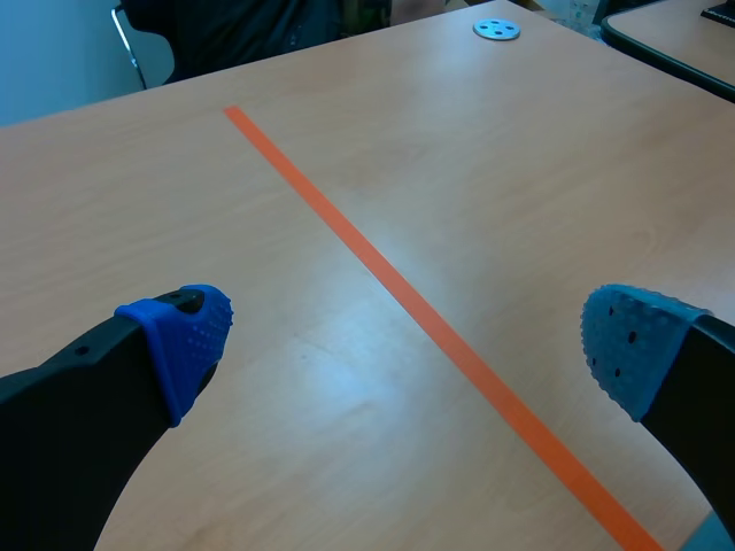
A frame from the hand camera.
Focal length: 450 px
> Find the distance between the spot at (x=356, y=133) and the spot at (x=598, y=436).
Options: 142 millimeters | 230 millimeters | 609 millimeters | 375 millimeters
375 millimeters
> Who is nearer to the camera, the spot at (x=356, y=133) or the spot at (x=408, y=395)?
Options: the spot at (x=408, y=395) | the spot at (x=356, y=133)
the spot at (x=408, y=395)
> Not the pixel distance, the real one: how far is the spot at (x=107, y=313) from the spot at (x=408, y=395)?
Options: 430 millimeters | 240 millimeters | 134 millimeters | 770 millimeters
240 millimeters
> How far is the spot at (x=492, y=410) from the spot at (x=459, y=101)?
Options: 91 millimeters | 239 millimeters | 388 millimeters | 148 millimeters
388 millimeters
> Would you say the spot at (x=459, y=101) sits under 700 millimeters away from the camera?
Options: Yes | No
Yes
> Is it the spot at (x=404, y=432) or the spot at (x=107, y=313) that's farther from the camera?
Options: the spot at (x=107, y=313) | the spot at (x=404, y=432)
the spot at (x=107, y=313)
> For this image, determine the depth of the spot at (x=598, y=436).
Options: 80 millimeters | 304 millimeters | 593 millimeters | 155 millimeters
304 millimeters
